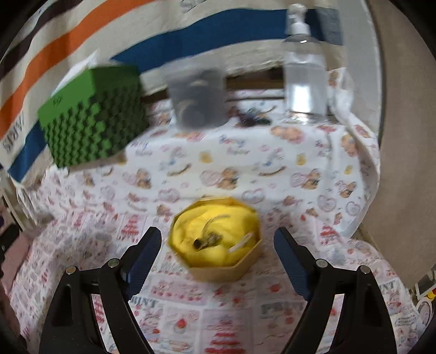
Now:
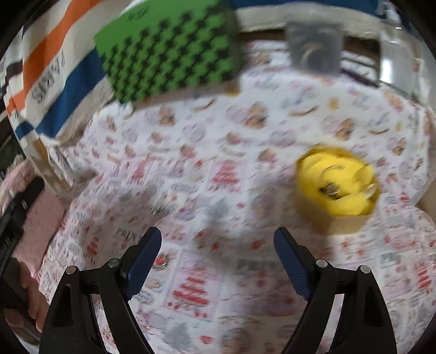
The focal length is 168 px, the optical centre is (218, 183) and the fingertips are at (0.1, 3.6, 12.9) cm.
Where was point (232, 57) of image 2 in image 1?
[109, 138]
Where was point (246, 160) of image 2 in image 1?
[147, 214]
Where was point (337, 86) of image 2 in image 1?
[206, 139]
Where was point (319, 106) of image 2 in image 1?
[192, 163]
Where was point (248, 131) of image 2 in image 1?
[141, 191]
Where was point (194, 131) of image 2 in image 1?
[107, 191]
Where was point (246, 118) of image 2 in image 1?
[136, 181]
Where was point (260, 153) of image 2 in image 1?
[157, 208]
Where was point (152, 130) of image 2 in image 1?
[82, 189]
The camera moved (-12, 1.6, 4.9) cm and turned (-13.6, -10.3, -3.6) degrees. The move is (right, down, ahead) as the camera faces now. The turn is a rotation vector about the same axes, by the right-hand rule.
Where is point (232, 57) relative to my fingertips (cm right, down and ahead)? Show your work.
Same point in image 1: (109, 138)
Lens distortion: too large to triangulate
Estimated depth ≈ 14.1 cm
Right of the camera ≈ 1.5 cm
Down from the camera ≈ -13.4 cm
From the fingertips = (right, down, depth) - fingertips = (1.5, -13.4, 14.1) - (0.1, 3.6, 12.9) = (1.4, -17.0, 1.2) cm
Is that point where the fingertips would close? no
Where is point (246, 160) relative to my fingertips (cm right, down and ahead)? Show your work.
Same point in image 1: (147, 214)
Lens distortion: too large to triangulate
Estimated depth ≈ 25.7 cm
Right of the camera = (x - centre x) · depth / focal length = (246 - 218) · 25.7 / 168 = 4.3 cm
Down from the camera = (y - centre y) · depth / focal length = (160 - 183) · 25.7 / 168 = -3.5 cm
From the fingertips = (right, down, depth) - fingertips = (4.3, -3.5, 25.7) - (0.1, 3.6, 12.9) = (4.2, -7.1, 12.8) cm
Is that point where the fingertips would close? no
